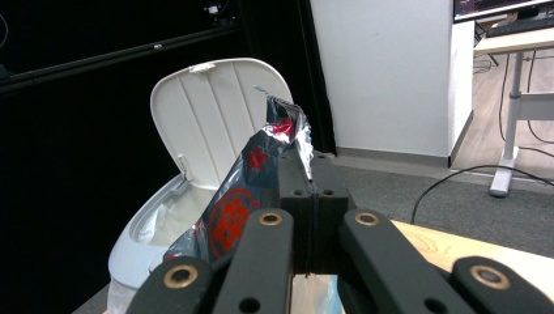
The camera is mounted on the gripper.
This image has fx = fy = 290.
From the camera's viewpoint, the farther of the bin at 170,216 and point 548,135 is point 548,135.
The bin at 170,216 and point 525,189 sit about 169 cm from each other.
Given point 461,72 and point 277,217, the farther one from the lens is point 461,72.
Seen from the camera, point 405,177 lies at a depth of 169 cm.
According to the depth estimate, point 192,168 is 36 cm from the camera.
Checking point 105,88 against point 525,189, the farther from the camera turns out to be point 525,189.
